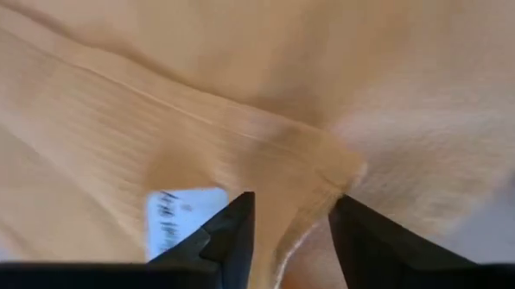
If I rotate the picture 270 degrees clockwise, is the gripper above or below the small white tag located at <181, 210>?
Above.
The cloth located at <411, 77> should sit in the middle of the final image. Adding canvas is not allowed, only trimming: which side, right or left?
Left.
